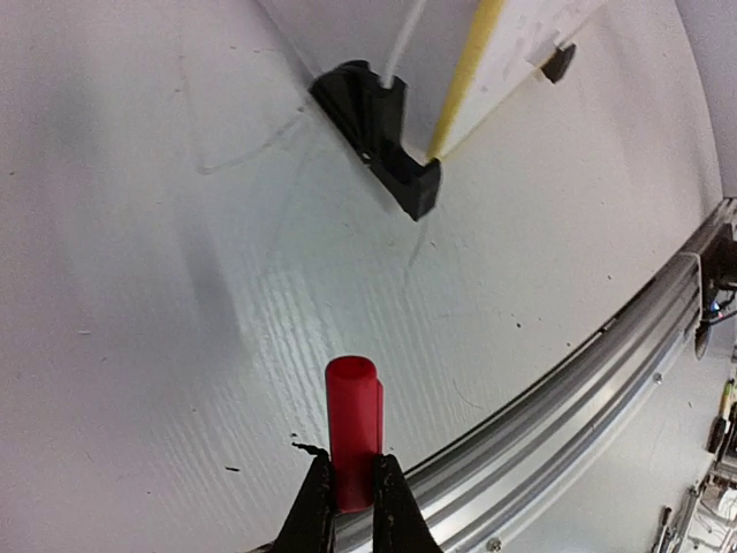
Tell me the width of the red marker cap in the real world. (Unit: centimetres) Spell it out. One centimetre
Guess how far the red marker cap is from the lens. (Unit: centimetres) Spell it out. Eight centimetres
